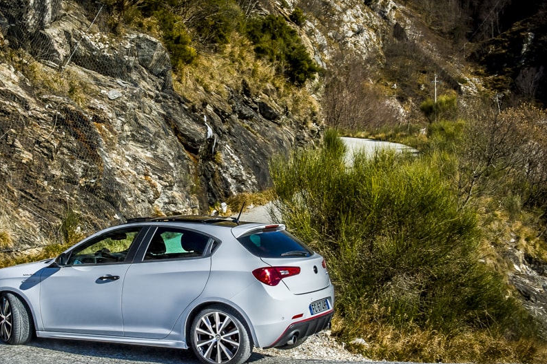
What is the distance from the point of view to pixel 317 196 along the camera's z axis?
10.5m

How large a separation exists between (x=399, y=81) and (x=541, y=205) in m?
55.7

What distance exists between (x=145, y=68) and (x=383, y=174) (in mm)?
10781

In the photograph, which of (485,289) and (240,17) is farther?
(240,17)

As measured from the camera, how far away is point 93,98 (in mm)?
15485

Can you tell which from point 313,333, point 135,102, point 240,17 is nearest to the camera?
point 313,333

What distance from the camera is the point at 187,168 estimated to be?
17784mm

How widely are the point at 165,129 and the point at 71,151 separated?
165 inches

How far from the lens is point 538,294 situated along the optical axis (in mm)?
19036

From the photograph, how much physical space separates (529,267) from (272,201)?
1373 cm

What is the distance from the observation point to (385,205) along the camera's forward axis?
9.86m

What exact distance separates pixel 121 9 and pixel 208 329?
1563 cm

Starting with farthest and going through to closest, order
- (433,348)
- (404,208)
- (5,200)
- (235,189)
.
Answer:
(235,189)
(5,200)
(404,208)
(433,348)

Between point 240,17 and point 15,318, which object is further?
point 240,17

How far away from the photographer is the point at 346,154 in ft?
38.3

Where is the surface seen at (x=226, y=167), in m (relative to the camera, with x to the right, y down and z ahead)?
(-1.67, -0.50, 20.15)

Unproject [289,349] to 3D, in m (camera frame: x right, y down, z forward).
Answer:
(0.20, 2.12, 7.23)

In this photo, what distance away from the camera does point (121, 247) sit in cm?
706

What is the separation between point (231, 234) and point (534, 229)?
2223 cm

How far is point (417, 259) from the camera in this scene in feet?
32.1

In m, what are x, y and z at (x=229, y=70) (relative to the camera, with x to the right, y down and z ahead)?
(-1.85, -4.62, 23.64)

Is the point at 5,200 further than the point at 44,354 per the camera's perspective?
Yes

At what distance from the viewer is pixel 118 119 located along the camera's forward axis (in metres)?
15.7
